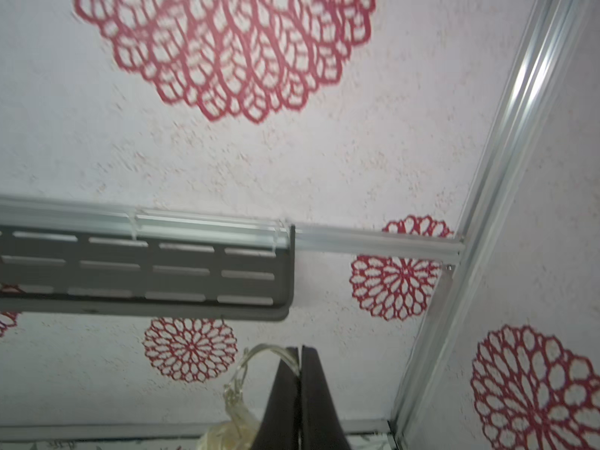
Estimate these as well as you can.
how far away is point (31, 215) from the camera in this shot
About 33.5 cm
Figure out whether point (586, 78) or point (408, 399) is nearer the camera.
Point (586, 78)
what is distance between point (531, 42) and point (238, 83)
About 39.5 cm
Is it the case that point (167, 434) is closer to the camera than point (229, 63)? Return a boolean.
False
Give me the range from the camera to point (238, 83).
About 32.6 cm
